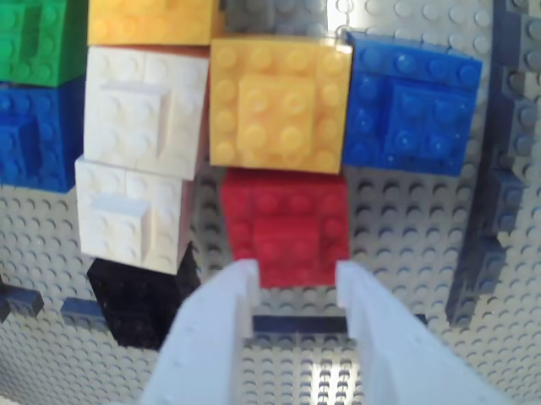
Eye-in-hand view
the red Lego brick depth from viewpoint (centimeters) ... 12
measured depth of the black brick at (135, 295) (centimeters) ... 14
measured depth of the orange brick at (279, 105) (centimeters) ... 10
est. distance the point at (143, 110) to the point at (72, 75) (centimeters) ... 3
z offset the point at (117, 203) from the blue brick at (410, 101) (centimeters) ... 2
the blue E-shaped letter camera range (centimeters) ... no blue E-shaped letter visible
